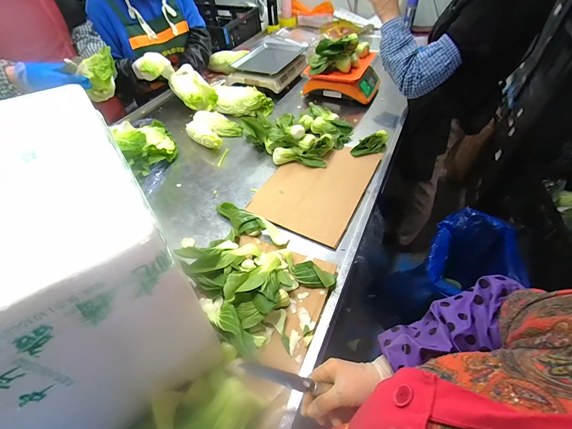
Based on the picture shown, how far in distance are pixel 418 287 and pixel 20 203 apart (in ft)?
3.096

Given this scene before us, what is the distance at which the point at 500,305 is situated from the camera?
339mm

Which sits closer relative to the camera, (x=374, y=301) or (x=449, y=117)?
(x=449, y=117)

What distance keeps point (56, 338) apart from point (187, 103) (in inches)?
37.79

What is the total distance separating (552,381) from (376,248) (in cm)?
106.5

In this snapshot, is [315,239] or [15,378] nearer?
[15,378]

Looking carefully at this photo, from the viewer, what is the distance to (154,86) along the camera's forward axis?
1.204 metres

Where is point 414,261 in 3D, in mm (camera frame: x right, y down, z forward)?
(652, 238, 1369)

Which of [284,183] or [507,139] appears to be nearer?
[284,183]

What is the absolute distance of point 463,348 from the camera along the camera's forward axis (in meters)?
0.341

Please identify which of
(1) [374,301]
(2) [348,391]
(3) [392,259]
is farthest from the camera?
(3) [392,259]

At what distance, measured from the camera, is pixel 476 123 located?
3.273 feet

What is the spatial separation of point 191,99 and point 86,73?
324mm

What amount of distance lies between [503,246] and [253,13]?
1.716 metres

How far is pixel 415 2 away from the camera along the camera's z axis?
1.368m

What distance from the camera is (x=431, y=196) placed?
3.876ft

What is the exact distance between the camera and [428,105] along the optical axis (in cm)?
87.2

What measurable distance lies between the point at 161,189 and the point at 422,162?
0.952 metres

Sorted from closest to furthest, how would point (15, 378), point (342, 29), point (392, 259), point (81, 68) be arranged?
1. point (15, 378)
2. point (81, 68)
3. point (392, 259)
4. point (342, 29)

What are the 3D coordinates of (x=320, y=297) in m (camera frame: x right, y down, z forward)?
(0.073, 0.178, 0.576)

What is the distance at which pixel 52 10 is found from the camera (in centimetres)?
82.1

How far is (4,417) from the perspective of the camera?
0.274 metres

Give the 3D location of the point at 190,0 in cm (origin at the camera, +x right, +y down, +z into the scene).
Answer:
(-39.6, -88.9, 112.1)
